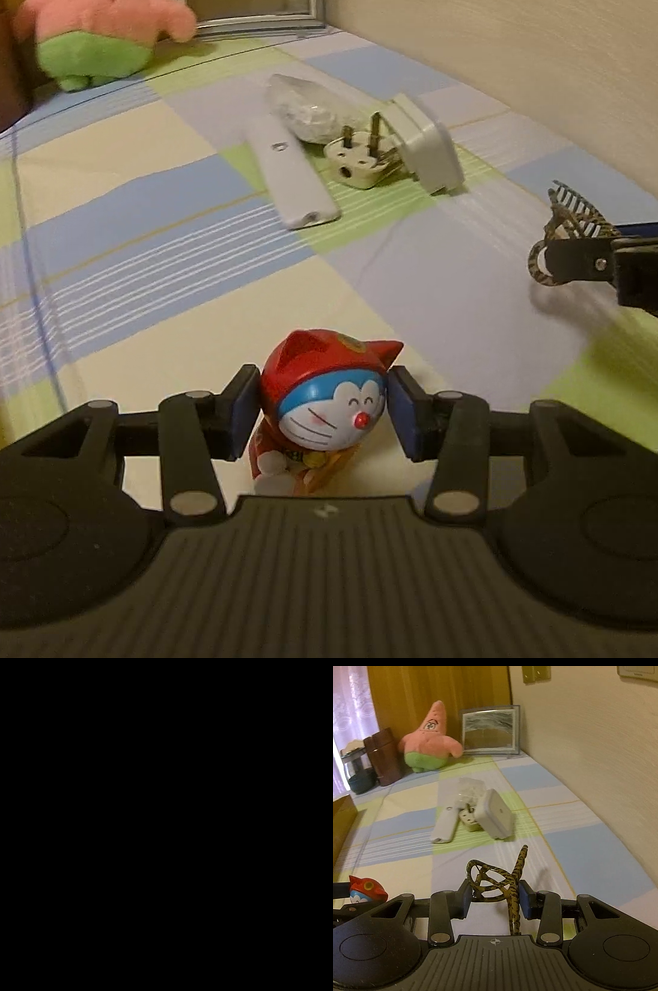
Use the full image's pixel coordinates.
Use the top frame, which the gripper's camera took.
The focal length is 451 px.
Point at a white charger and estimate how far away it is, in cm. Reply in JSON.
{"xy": [427, 141], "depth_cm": 27.3}
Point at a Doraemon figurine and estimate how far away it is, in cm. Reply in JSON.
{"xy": [321, 414], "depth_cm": 13.1}
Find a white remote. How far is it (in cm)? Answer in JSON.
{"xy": [291, 182], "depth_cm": 30.8}
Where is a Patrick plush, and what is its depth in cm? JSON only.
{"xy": [104, 11], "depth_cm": 39.9}
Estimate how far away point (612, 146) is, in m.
0.35
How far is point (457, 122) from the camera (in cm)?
39.5
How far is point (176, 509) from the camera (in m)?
0.06
